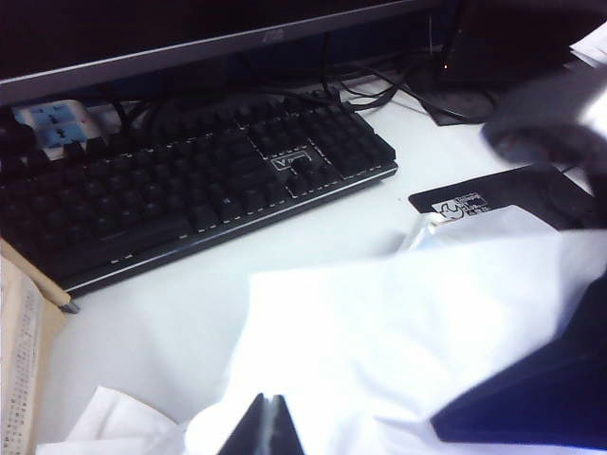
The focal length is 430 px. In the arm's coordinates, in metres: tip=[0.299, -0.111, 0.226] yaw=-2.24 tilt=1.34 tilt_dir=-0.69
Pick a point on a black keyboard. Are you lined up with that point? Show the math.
Black keyboard: at (191, 190)
Going straight down, the gripper lands: below the image
Gap right in the image ≈ -0.085 m
Gap up in the image ≈ 0.257 m
Image right, in the arm's axes = (cos(yaw), sin(yaw)) = (cos(-2.24), sin(-2.24)) = (-0.620, -0.784)
Image up, in the arm's axes = (-sin(yaw), cos(yaw)) = (0.784, -0.620)
Move = gap right * image right + gap up * image up = -0.085 * (-0.620, -0.784) + 0.257 * (0.784, -0.620) = (0.254, -0.093) m
Goal = tip + move = (0.299, -0.111) + (0.254, -0.093) = (0.553, -0.204) m
Length of the move = sqrt(0.254^2 + (-0.093)^2) = 0.270 m
Lined up (within 0.02 m)? 0.270 >= 0.02, so no
